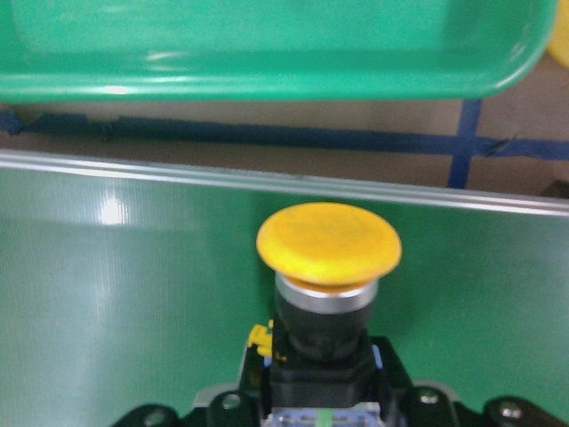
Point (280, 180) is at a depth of 15.1 centimeters.
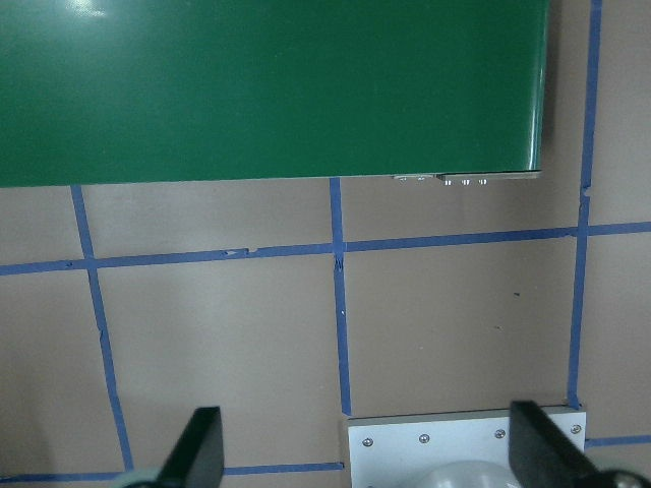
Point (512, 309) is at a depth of 47.9 centimeters.
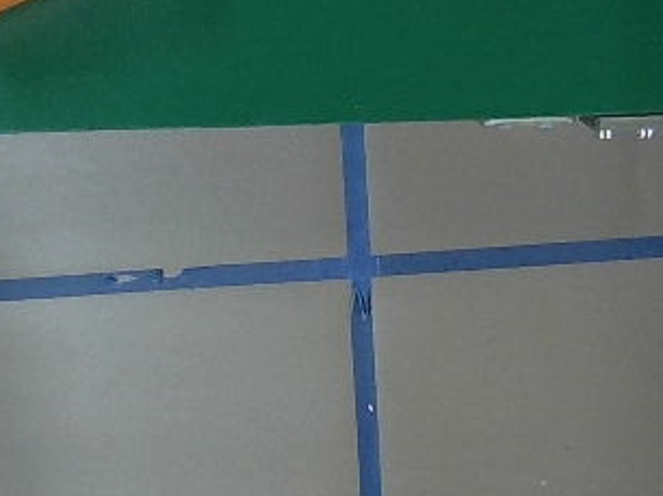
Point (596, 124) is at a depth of 36.0 centimeters.
